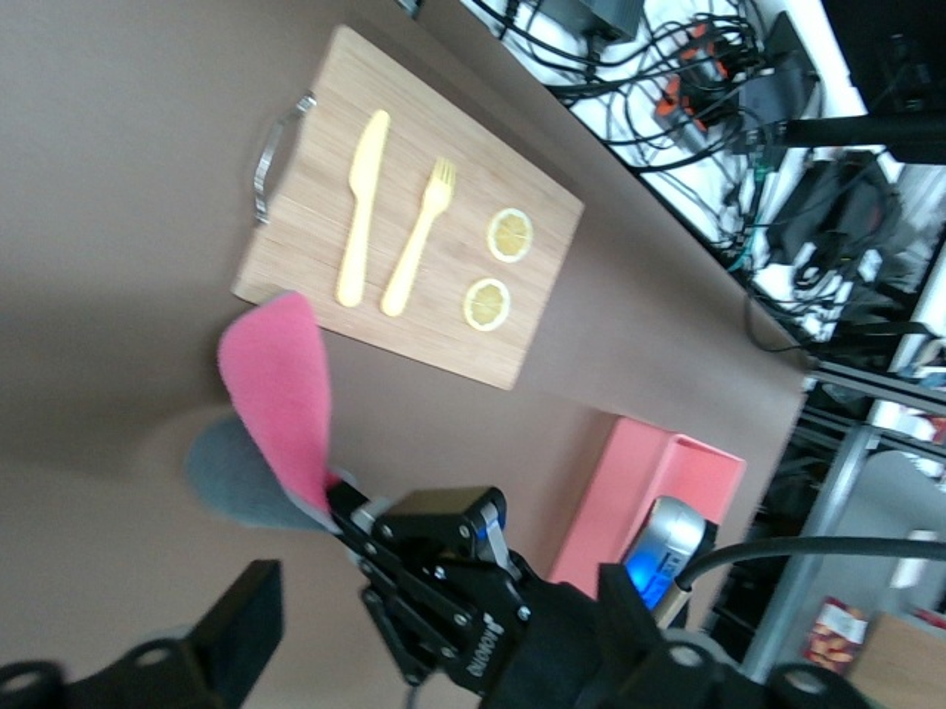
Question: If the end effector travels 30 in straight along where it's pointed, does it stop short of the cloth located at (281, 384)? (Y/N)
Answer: N

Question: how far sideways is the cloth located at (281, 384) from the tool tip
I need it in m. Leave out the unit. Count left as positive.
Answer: +0.139

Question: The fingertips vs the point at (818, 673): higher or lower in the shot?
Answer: higher

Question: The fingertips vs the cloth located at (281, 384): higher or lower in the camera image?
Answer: lower

